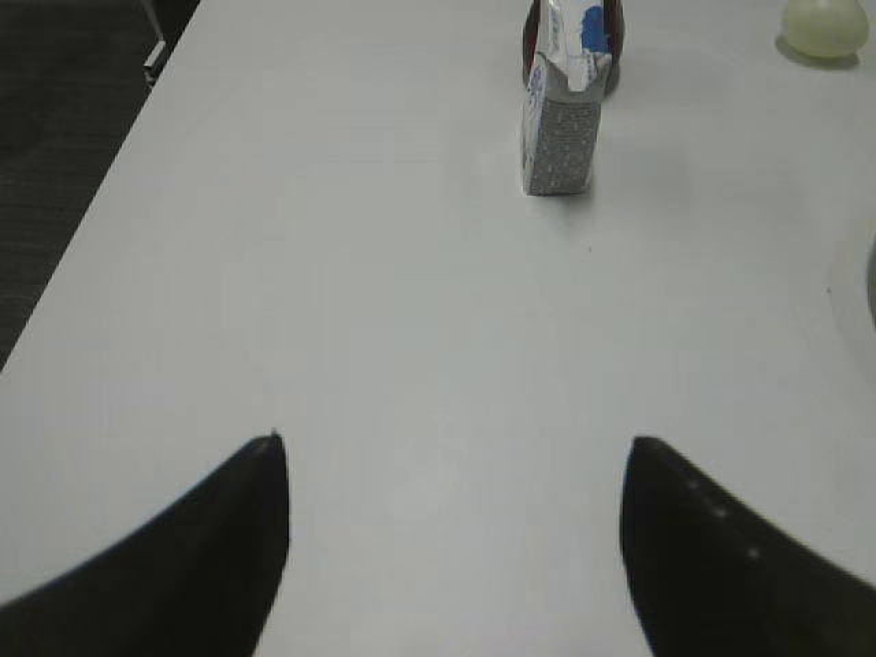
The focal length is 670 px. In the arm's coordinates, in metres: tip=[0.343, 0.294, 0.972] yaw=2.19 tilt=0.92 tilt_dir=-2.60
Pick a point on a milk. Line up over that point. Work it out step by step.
Milk: at (559, 119)
Where the gripper would land: (404, 626)
Gap right in the image ~ 0.074 m
Gap up in the image ~ 0.249 m
Image right, in the arm's axes = (cos(yaw), sin(yaw)) = (cos(2.19), sin(2.19)) = (-0.580, 0.814)
Image up, in the arm's axes = (-sin(yaw), cos(yaw)) = (-0.814, -0.580)
Move = gap right * image right + gap up * image up = 0.074 * (-0.580, 0.814) + 0.249 * (-0.814, -0.580) = (-0.246, -0.084) m
New position = tip + move = (0.343, 0.294) + (-0.246, -0.084) = (0.097, 0.210) m
Distance to move = sqrt((-0.246)**2 + (-0.084)**2) = 0.260 m
Lined up before moving (within 0.02 m)? 0.260 >= 0.02, so no
